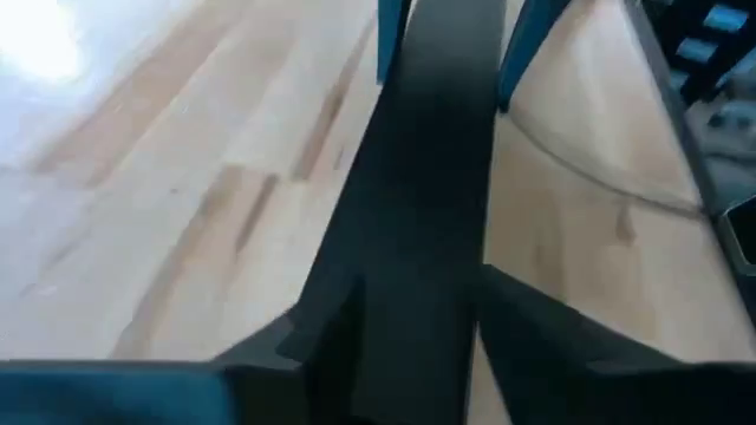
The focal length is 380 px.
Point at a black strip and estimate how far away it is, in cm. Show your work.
Position in the image: (403, 241)
Edge pixels: (339, 200), (485, 216)
Apparent size = √((485 - 339)² + (216 - 200)²) = 147 px
Physical size ≈ 4.2 cm
Depth = focal length · physical size / apparent size = 380 · 4.2 / 147 = 10.9 cm
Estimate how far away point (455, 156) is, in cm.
12.1
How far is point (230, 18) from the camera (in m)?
0.259
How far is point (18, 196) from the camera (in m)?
0.163
